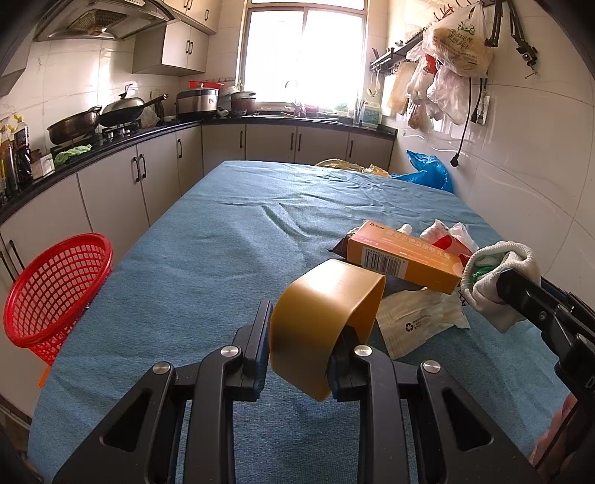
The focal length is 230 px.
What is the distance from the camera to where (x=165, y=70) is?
1215 mm

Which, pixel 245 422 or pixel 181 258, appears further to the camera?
pixel 181 258

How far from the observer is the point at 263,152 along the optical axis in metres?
1.568

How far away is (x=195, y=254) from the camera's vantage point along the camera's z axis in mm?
237

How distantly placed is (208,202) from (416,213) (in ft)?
1.275

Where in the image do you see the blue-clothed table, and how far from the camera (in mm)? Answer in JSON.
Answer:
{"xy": [223, 245], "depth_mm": 256}

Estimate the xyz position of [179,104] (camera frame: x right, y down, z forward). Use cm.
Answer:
(-89.9, -110.7, 134.3)

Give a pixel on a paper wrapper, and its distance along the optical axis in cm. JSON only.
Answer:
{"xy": [416, 324], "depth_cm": 14.8}

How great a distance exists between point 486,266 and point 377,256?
0.305ft

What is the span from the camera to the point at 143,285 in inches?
7.31

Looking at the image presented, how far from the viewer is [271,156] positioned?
5.193ft

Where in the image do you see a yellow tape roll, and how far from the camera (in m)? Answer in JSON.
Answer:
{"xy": [323, 320], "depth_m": 0.083}

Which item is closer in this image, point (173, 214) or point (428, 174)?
point (173, 214)

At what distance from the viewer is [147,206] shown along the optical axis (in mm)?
1029

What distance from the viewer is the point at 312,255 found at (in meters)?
0.258

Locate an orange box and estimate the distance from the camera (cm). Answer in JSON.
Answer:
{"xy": [405, 262], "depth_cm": 17.0}

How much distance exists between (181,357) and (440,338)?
219 millimetres

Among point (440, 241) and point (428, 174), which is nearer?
point (440, 241)

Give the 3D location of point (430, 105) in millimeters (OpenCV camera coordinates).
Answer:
(679, -710, 836)

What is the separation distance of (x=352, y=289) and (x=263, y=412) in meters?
0.098

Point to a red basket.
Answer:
(55, 294)

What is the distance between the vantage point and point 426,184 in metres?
0.803
